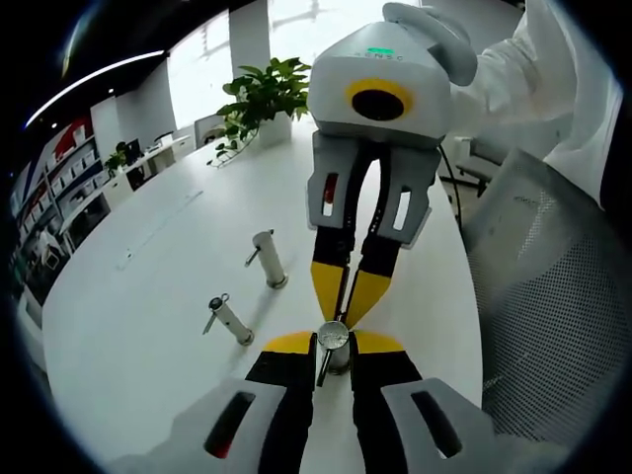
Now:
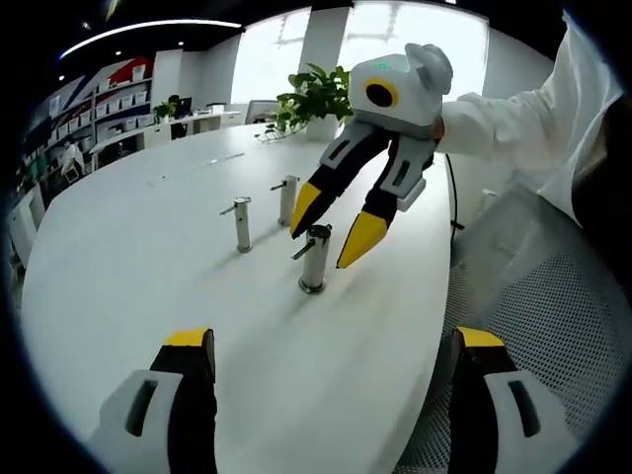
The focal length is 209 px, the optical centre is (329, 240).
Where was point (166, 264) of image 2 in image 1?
[175, 381]
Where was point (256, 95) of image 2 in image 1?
[198, 114]
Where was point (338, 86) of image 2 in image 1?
[278, 79]
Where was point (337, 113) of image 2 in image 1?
[285, 108]
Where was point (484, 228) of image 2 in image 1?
[494, 209]
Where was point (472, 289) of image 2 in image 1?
[499, 286]
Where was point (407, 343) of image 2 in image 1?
[453, 383]
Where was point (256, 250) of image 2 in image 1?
[258, 334]
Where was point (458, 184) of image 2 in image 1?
hidden
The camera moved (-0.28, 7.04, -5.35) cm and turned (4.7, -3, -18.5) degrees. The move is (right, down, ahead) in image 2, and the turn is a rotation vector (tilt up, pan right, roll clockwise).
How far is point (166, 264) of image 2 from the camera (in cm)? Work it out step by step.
In image 1: (175, 381)
Lens distortion: too large to triangulate
Depth ≈ 18.3 cm
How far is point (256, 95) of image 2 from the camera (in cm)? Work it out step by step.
In image 1: (198, 114)
Lens distortion: too large to triangulate
Depth ≈ 285.0 cm
